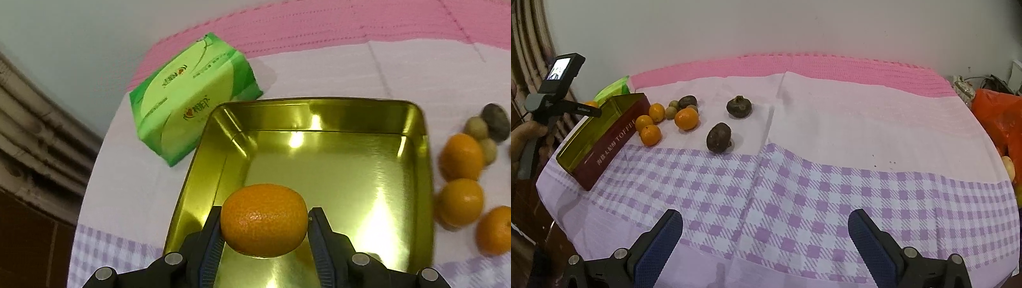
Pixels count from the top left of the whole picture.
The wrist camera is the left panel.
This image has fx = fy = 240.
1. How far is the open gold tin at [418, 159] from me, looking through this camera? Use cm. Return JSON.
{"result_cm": 15.5}
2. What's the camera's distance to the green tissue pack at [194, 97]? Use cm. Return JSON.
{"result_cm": 21.6}
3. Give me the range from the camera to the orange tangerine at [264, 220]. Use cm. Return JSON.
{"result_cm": 9.8}
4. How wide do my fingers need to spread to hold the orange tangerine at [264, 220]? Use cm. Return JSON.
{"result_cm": 3.9}
